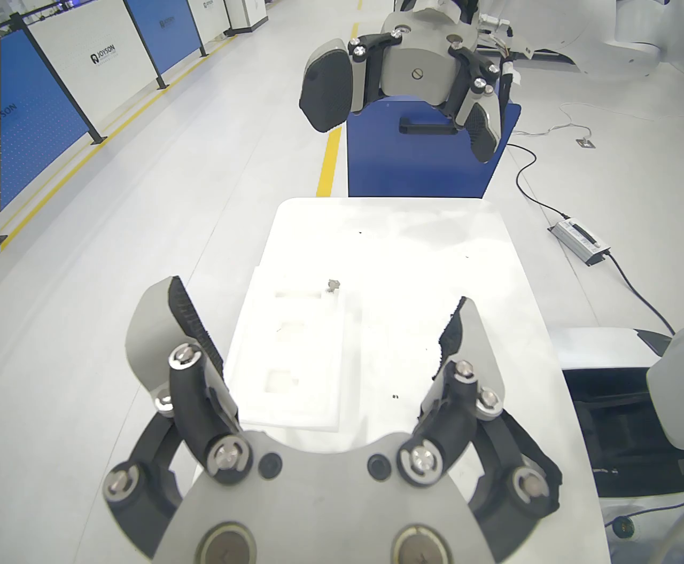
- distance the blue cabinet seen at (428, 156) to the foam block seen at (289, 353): 61.0cm
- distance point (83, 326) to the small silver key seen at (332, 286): 152.7cm
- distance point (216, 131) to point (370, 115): 238.7cm
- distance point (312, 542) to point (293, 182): 194.9cm
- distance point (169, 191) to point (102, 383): 142.4cm
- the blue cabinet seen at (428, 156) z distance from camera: 66.6cm
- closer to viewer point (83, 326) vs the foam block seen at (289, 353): the foam block seen at (289, 353)
